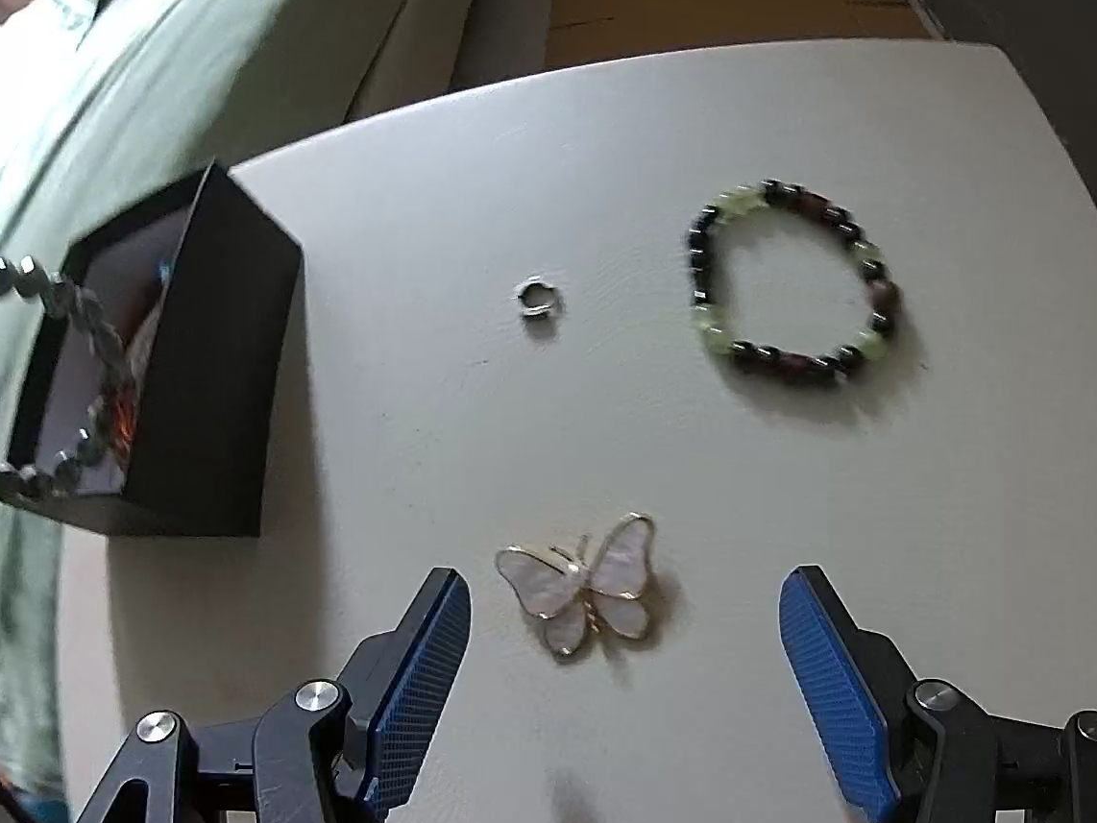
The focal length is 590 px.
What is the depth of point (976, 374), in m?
0.14
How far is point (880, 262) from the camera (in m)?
0.15
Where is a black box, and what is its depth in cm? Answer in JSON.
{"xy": [192, 475], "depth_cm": 13.6}
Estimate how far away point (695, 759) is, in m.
0.12
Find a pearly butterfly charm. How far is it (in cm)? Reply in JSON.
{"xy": [576, 592], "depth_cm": 14.2}
